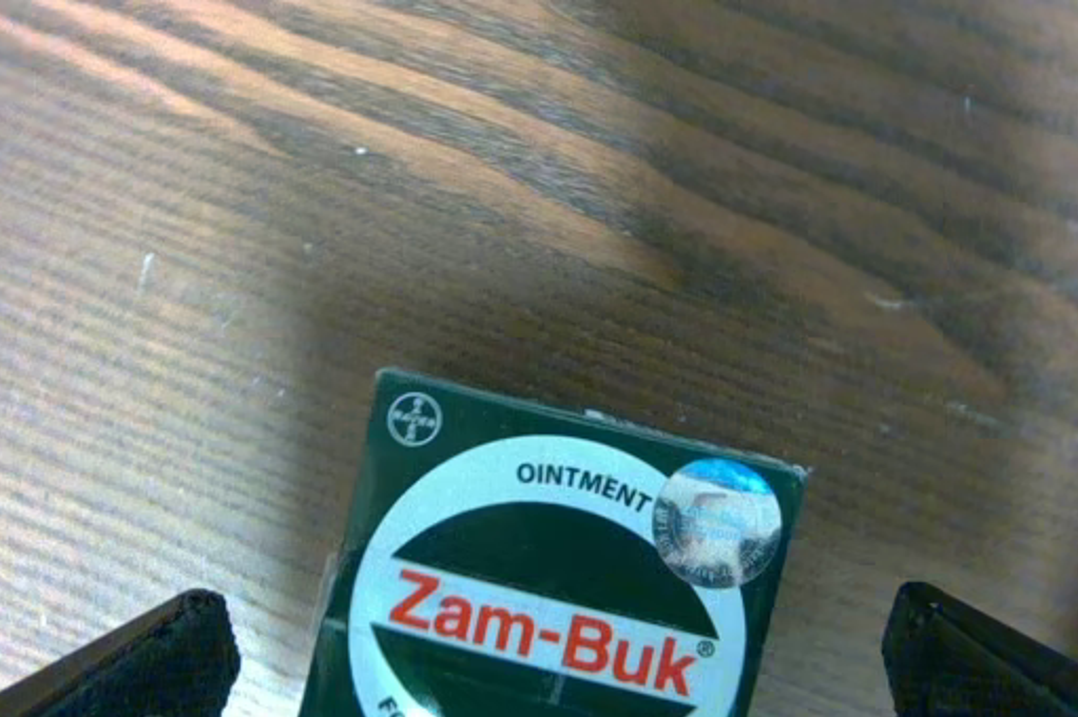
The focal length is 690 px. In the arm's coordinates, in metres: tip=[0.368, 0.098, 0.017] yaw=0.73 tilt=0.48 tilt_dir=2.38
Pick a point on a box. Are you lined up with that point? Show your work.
Box: pixel (560, 580)
Going straight down, the gripper lands at: (537, 615)
Offset right in the picture ≈ 0.003 m
Offset up in the picture ≈ 0.004 m
Picture right, in the arm's axes = (cos(yaw), sin(yaw)) = (cos(0.73), sin(0.73)) = (0.745, 0.667)
Picture up, in the arm's axes = (-sin(yaw), cos(yaw)) = (-0.667, 0.745)
Move = offset right · picture right + offset up · picture up = 0.003 · (0.745, 0.667) + 0.004 · (-0.667, 0.745) = (0.000, 0.005) m
Goal = tip + move = (0.368, 0.098) + (0.000, 0.005) = (0.368, 0.103) m
Length of the move = √(0.000² + 0.005²) = 0.005 m
Lined up (within 0.02 m)? 0.005 < 0.02, so yes
